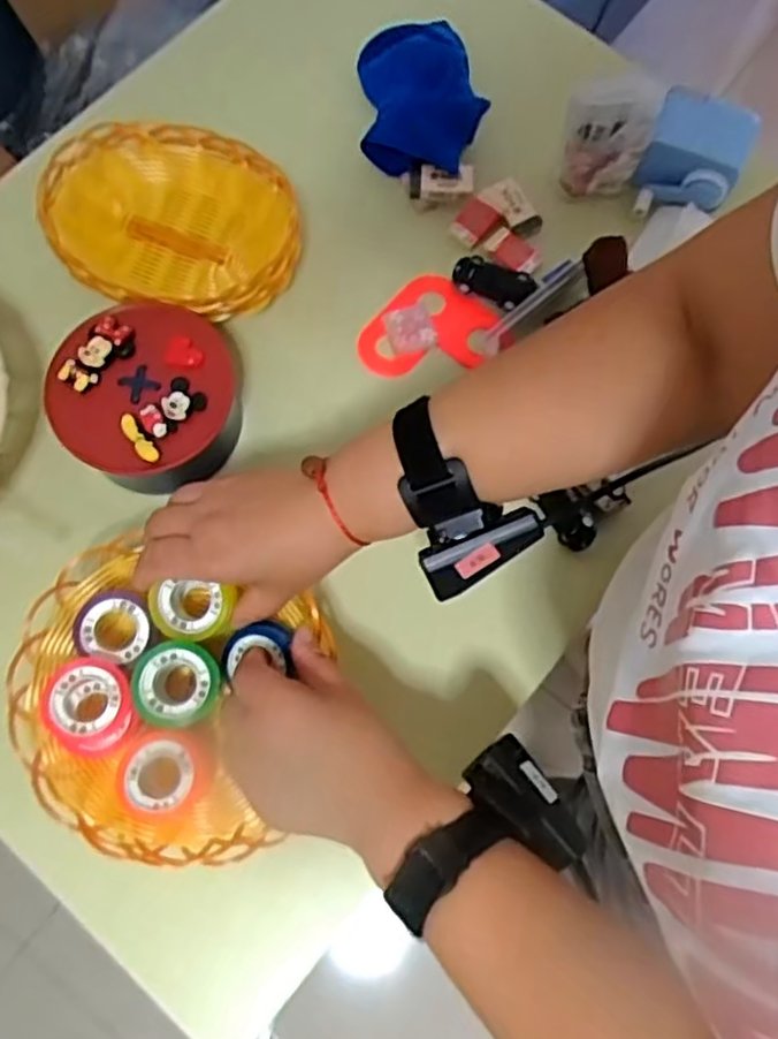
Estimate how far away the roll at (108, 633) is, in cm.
46.3
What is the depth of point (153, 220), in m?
0.539
